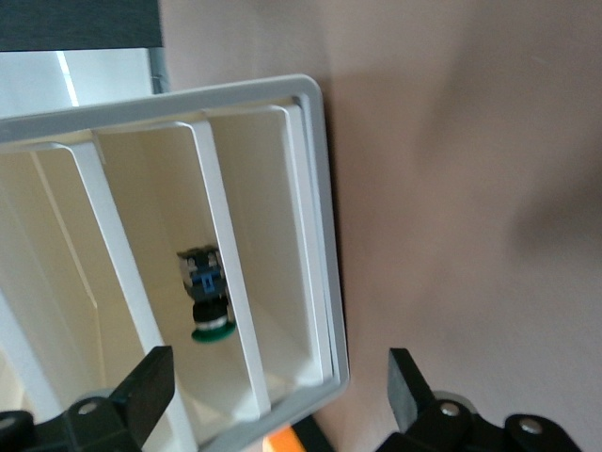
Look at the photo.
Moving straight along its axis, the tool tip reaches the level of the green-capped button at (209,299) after 141 millimetres.
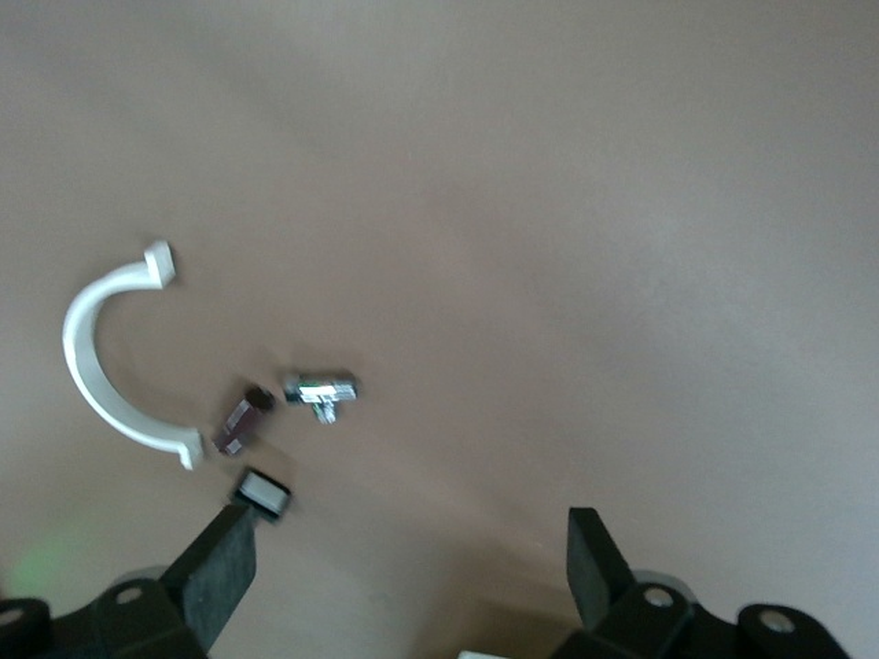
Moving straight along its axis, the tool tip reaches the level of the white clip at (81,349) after 278 millimetres.
